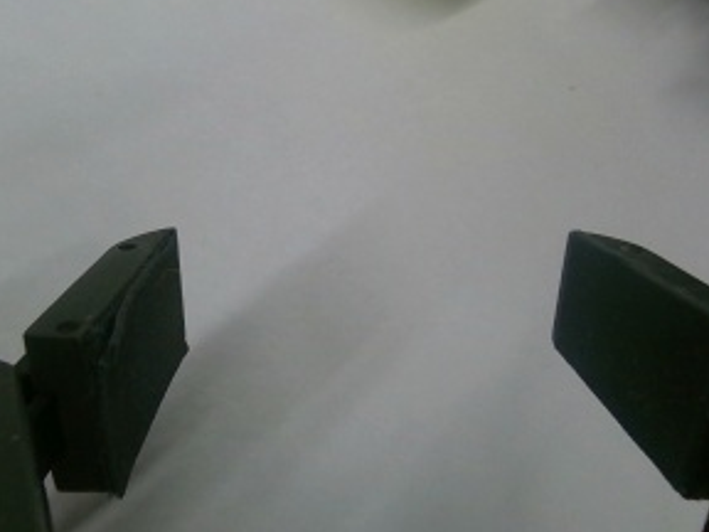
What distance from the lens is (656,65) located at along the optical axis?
27.3 centimetres

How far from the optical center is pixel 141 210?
141 mm

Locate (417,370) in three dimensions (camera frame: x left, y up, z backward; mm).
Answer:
(-17, -29, -149)

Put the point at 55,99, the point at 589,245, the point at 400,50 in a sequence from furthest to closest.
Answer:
the point at 400,50, the point at 55,99, the point at 589,245

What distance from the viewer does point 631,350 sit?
0.279 feet

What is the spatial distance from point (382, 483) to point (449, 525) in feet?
0.063

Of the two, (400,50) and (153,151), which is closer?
(153,151)

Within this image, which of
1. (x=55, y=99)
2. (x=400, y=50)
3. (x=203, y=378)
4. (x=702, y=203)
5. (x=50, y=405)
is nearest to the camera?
(x=50, y=405)

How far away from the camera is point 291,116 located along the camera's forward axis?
0.572 ft

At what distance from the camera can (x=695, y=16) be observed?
31.4cm

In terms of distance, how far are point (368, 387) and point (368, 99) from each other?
0.104m

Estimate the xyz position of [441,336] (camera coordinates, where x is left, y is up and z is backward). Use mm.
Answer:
(-25, -20, -156)

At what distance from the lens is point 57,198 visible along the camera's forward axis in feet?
0.441

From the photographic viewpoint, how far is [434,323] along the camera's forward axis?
158 mm

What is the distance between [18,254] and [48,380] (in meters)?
0.078

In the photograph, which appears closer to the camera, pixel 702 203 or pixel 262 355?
pixel 262 355

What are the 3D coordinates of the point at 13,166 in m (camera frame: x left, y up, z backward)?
(0.090, 0.026, -0.134)

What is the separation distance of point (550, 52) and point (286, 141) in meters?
0.145

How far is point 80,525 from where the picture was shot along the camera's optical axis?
4.13 inches

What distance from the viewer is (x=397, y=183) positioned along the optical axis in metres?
0.177

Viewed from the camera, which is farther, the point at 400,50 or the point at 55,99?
the point at 400,50

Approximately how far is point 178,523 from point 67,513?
22mm

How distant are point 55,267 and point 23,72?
65 mm
